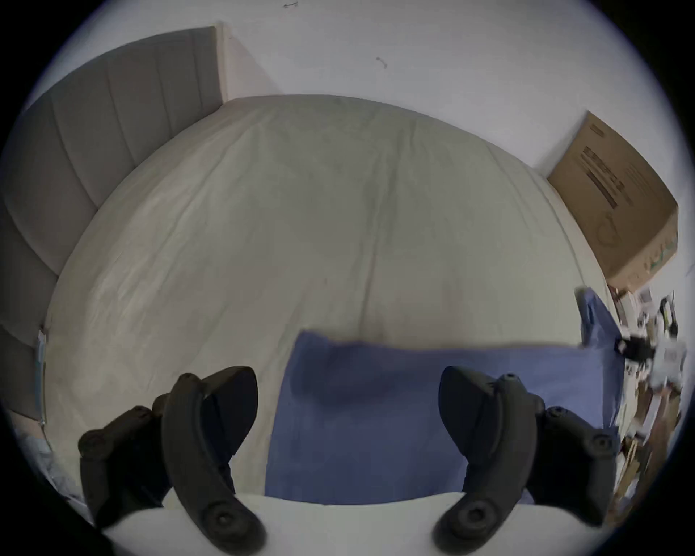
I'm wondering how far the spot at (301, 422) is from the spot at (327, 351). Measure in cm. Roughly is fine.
6 cm
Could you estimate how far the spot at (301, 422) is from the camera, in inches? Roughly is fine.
5 in
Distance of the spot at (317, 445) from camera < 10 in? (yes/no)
yes
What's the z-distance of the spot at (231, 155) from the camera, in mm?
265 mm
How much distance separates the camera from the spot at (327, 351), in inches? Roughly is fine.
6 in
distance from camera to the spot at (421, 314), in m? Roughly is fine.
0.17 m
